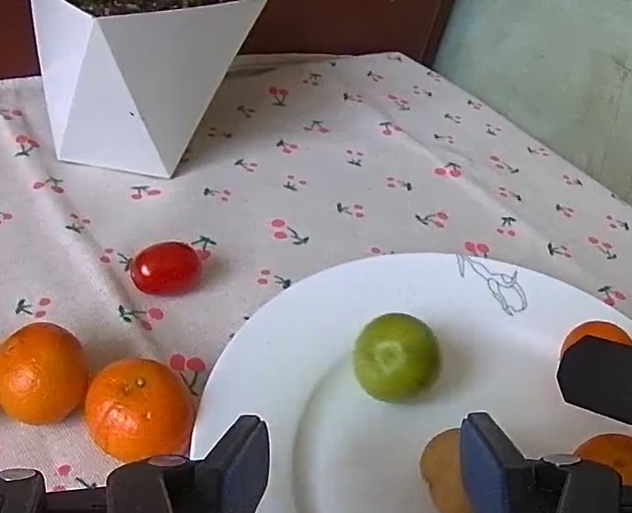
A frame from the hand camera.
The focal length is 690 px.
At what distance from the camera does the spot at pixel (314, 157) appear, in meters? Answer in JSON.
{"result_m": 0.355}
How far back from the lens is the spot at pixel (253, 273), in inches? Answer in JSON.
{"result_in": 10.8}
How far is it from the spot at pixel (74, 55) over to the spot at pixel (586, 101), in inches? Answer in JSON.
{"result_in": 13.1}
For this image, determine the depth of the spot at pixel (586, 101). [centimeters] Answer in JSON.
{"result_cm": 43.4}
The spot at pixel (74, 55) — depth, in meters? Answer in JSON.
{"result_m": 0.260}
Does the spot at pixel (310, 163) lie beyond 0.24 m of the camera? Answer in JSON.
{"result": true}
